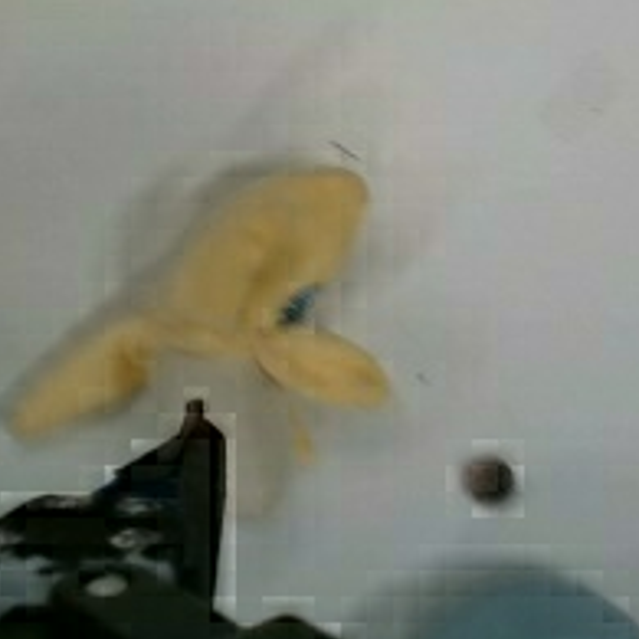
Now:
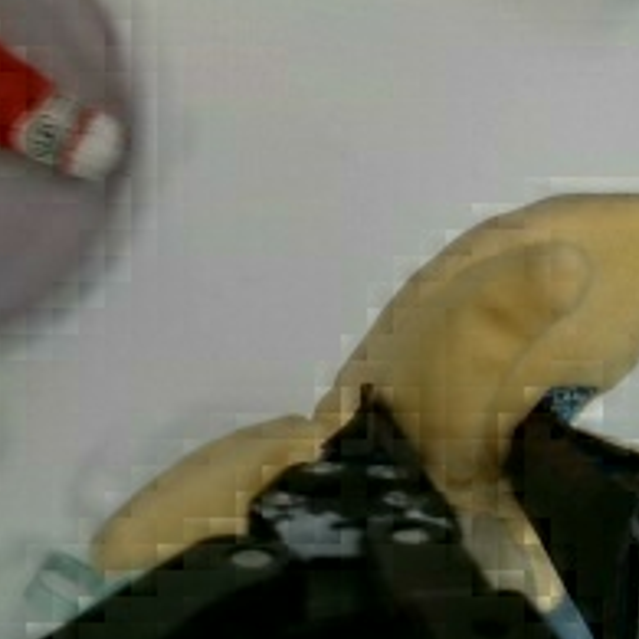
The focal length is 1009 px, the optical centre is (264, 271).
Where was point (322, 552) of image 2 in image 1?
on the gripper
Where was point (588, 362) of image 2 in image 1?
moved
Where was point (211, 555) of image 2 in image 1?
on the gripper
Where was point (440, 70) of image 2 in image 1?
out of view
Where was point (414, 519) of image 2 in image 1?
on the gripper
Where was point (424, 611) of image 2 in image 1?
on the gripper
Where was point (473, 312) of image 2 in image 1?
moved
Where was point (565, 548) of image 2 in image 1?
on the gripper
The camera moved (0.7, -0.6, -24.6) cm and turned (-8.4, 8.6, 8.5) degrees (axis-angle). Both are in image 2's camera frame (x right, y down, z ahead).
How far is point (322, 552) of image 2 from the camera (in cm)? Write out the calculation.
In image 1: it moves with the camera, so can't triangulate
Depth ~ 11.2 cm
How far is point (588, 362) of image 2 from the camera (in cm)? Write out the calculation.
In image 1: it moved, so can't triangulate
Depth ~ 16.3 cm
